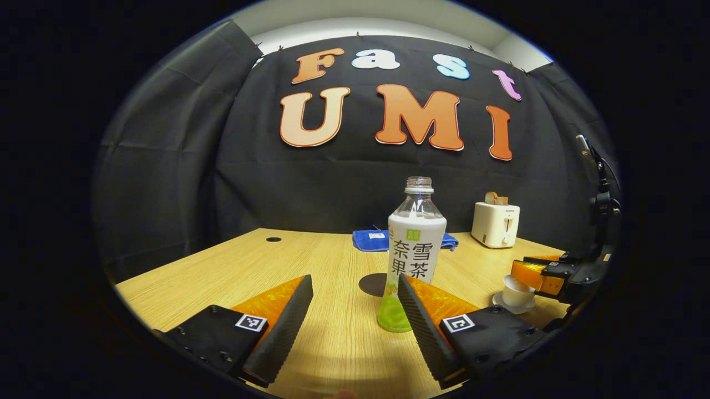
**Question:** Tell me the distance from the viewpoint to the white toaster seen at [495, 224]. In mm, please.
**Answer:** 466 millimeters

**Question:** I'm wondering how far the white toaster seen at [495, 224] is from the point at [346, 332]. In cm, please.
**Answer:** 58.7 centimeters

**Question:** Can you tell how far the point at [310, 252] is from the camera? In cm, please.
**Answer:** 48.9 centimeters

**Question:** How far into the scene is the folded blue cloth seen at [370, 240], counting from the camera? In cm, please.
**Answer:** 56.1 centimeters

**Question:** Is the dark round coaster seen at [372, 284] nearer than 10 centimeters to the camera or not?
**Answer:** nope

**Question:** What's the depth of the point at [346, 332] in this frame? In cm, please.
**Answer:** 17.9 centimeters

